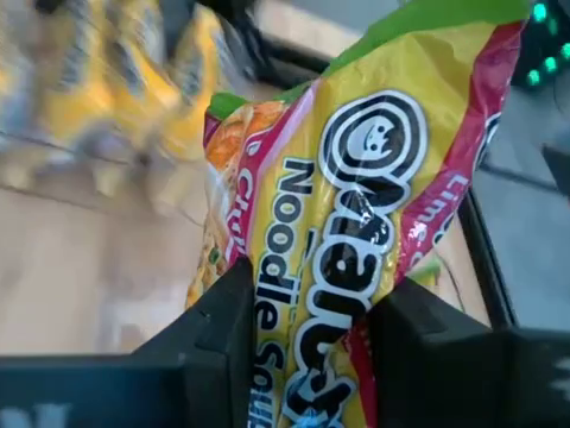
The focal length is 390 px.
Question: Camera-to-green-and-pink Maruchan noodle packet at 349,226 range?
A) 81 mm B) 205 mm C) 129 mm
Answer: A

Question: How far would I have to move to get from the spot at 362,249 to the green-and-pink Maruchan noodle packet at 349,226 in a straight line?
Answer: 5 mm

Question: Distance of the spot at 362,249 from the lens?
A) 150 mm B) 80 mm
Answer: B

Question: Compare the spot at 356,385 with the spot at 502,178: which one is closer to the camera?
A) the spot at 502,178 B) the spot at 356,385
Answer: B

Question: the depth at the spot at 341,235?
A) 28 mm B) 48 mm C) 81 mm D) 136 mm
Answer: C

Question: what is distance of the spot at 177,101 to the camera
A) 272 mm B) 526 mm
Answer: A

